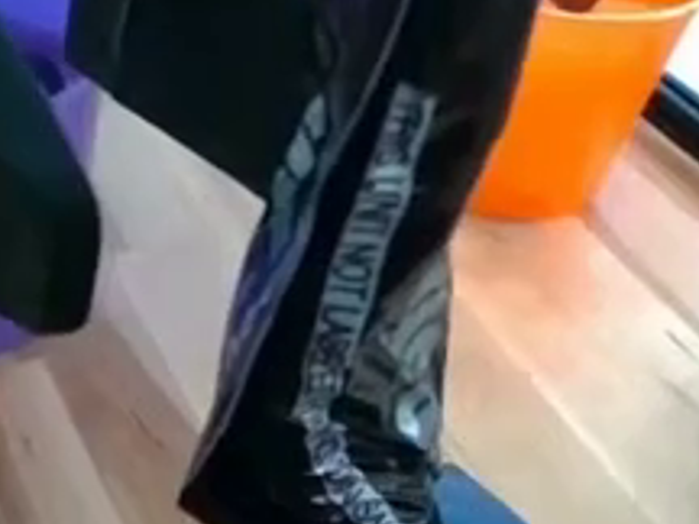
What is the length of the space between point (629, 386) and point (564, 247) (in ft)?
0.294

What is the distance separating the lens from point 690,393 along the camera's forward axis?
0.446 meters

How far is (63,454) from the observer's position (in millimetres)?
377

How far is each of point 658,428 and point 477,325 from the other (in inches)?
3.39

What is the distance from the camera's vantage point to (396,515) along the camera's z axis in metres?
0.087

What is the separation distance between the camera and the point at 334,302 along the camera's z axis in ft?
0.253

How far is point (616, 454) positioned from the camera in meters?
0.415

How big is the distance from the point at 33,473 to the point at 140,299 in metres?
0.099

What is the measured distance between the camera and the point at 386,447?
0.083 metres

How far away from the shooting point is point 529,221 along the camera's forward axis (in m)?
0.522

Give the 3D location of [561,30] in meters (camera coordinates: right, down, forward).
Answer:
(0.087, -0.094, 0.445)

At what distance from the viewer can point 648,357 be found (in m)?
0.460

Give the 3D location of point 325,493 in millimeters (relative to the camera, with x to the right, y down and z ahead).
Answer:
(-2, 18, 81)

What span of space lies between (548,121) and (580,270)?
71 mm

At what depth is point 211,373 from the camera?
1.372 ft

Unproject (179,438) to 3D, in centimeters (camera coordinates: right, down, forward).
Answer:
(-6.4, 6.7, 39.0)
